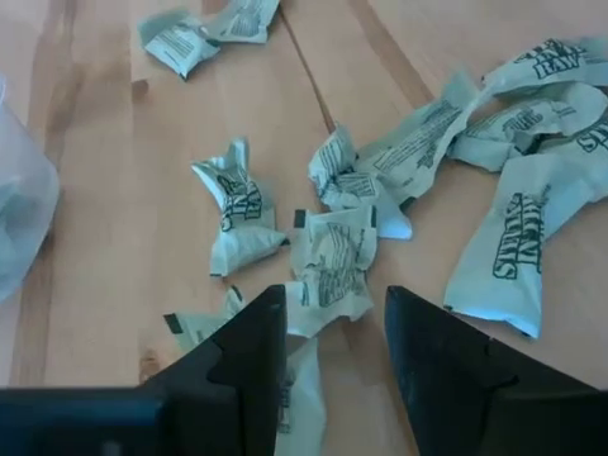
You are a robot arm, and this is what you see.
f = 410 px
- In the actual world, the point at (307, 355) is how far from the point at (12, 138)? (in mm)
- about 124 millimeters
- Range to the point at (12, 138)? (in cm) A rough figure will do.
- about 14 centimeters
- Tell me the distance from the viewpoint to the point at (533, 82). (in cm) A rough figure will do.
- about 15 centimeters
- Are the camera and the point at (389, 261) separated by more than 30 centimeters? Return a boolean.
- false
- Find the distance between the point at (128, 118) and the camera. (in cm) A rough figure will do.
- about 19 centimeters
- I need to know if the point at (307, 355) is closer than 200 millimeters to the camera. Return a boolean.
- true
